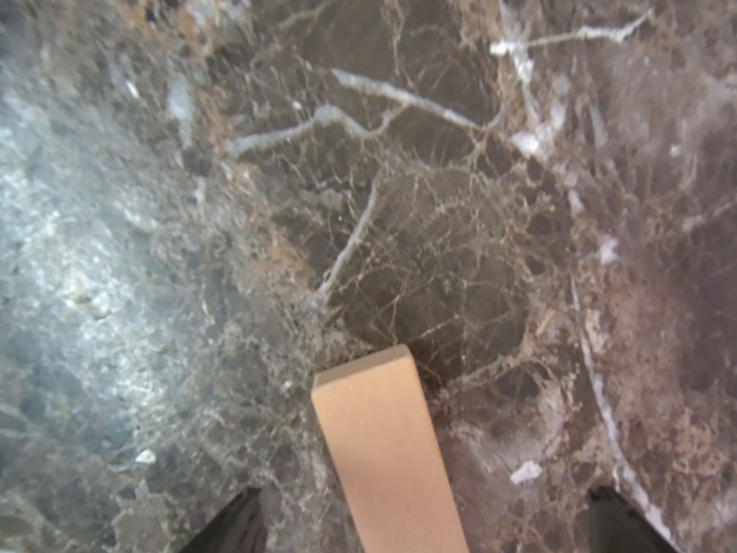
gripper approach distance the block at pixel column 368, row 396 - 2.2cm
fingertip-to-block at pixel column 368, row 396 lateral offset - left by 1.6cm
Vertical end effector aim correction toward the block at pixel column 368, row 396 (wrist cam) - up
